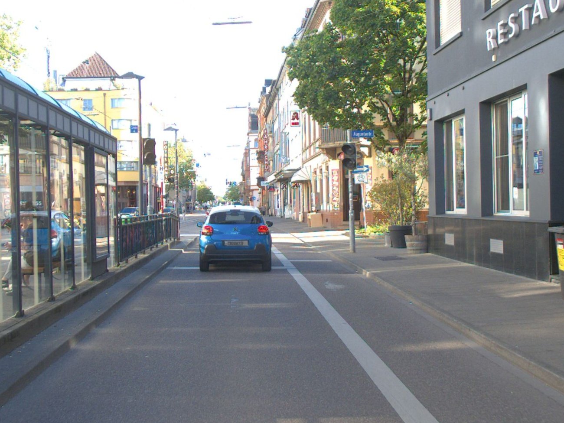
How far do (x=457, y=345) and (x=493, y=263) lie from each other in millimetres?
7419

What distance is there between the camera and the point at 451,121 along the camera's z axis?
18541mm

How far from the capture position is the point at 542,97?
40.6 ft

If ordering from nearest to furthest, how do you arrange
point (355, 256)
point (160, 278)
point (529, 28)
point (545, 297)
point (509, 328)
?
point (509, 328), point (545, 297), point (529, 28), point (160, 278), point (355, 256)

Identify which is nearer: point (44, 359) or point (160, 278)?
point (44, 359)

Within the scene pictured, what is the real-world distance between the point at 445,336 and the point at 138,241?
9.75m

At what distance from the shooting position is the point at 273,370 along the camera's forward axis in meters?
6.59

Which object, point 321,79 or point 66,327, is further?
point 321,79

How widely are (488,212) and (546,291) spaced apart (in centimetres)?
455

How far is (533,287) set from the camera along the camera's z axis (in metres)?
11.2

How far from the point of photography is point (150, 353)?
7.35 meters

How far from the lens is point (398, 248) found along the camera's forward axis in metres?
21.0

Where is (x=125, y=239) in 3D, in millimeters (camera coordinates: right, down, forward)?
(-3276, 548, 14539)

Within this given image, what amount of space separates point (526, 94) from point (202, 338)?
8577 mm

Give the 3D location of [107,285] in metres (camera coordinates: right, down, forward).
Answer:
(-2.94, 1.19, 11.67)

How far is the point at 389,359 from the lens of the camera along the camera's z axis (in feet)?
23.3

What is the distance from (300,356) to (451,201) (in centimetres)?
1223

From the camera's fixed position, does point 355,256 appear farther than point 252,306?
Yes

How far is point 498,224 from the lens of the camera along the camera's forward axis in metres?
14.2

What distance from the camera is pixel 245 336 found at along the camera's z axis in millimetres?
8176

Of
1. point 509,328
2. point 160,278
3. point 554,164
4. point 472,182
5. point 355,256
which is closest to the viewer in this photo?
point 509,328

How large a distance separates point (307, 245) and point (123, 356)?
19042 millimetres

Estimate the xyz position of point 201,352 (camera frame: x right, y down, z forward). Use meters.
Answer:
(-0.84, 1.40, 7.29)
